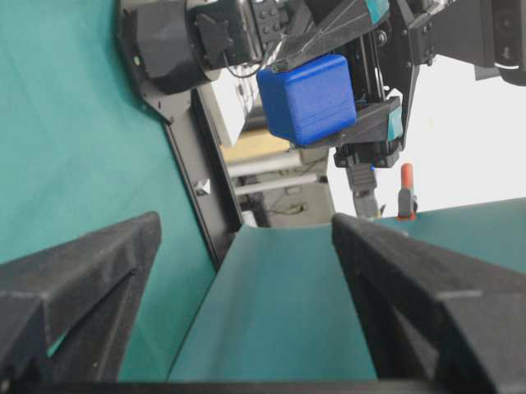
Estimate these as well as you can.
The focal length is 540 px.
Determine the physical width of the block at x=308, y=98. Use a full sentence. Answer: The span of the block at x=308, y=98 from edge to edge is 0.052 metres.
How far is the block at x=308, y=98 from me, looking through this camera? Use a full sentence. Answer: From the viewpoint of this photo, the block at x=308, y=98 is 0.285 metres away.
